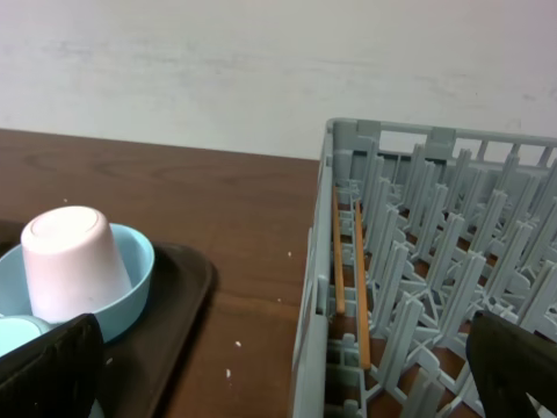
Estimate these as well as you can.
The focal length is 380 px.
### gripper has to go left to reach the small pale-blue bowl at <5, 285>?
Yes

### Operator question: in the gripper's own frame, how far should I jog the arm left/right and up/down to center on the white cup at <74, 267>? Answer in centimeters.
13.6 cm left and 7.0 cm down

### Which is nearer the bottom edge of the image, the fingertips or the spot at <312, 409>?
The spot at <312, 409>

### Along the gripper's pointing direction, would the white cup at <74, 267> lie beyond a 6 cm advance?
Yes

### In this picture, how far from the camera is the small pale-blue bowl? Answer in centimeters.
27.8 cm

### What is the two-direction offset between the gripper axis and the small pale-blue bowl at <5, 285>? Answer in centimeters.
20.3 cm left and 9.7 cm down

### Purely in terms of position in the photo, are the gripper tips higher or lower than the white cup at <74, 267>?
Lower

